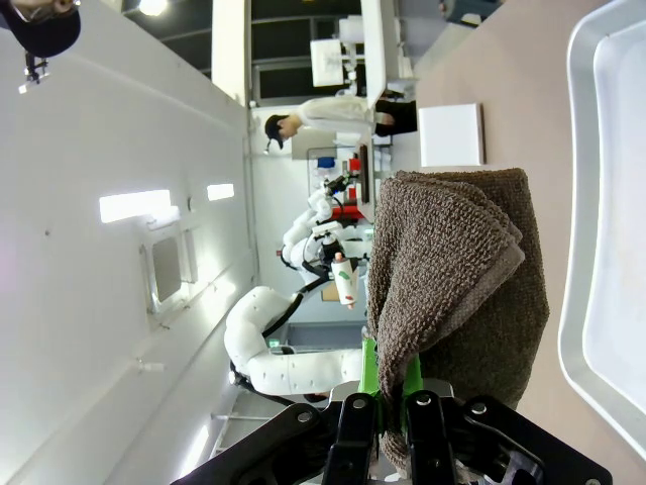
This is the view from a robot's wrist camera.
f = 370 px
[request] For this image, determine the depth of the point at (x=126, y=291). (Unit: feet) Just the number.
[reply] 7.6
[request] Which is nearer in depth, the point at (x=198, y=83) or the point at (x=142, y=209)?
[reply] point at (x=142, y=209)
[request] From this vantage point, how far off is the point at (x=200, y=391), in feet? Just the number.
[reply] 10.9
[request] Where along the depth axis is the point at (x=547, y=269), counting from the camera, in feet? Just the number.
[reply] 1.3
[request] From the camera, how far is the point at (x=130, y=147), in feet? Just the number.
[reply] 7.8
